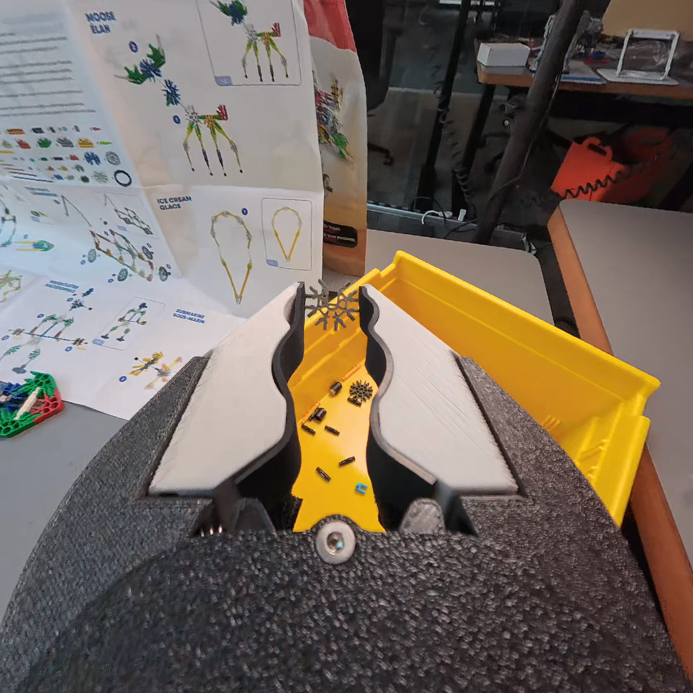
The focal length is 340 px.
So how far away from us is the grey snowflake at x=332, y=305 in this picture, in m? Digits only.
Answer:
0.16
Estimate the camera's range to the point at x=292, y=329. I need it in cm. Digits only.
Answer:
11
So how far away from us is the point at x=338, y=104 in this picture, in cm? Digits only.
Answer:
27
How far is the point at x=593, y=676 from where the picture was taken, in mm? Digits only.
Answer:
43
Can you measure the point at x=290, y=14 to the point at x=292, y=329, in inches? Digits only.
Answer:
9
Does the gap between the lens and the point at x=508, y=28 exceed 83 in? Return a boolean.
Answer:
True
